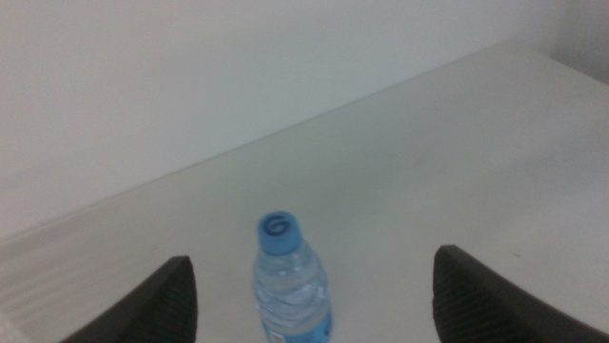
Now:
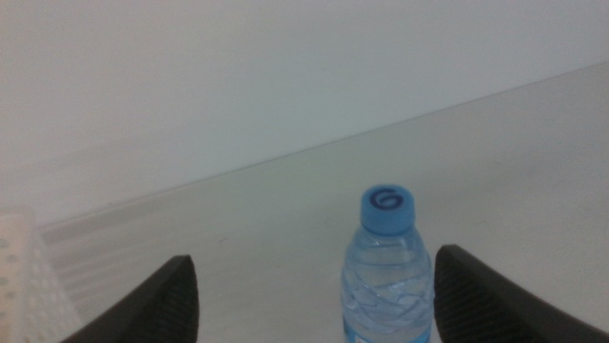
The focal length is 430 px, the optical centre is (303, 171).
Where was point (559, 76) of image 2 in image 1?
[451, 62]
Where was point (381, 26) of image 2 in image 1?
[283, 35]
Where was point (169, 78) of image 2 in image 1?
[83, 102]
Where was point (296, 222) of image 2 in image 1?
[221, 225]
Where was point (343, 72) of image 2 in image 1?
[254, 80]
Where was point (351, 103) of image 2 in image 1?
[264, 106]
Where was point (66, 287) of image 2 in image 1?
[6, 311]
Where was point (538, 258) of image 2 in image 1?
[423, 238]
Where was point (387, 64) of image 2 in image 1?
[294, 69]
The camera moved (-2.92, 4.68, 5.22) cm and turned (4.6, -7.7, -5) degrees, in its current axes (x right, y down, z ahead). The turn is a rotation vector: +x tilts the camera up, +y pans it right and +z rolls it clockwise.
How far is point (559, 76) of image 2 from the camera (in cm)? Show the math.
In image 1: (451, 62)
Lens distortion: small
Corrected for the turn = (451, 62) rotated by (-4.6, 7.7, 5) degrees = (524, 109)
Shift in x = 524 - 559 = -35 px
Pixels from centre = 524 - 303 = 221 px
Depth = (focal length · move right - pixels from centre · move ahead) / shift = (430 · (-2.92) - 221 · 5.22) / (-35) = (-1255.6 - 1153.62) / (-35) = -2409.22 / (-35) = 68.8 cm
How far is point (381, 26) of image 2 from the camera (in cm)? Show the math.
In image 1: (283, 35)
Lens distortion: small
Corrected for the turn = (283, 35) rotated by (-4.6, 7.7, 5) degrees = (351, 73)
Shift in y = 73 - 26 = 47 px
Pixels from centre = 73 - 171 = -98 px
Depth = (focal length · move down - pixels from centre · move ahead) / shift = (430 · 4.68 - (-98) · 5.22) / 47 = (2012.4 - (-511.56)) / 47 = 2523.96 / 47 = 53.7 cm
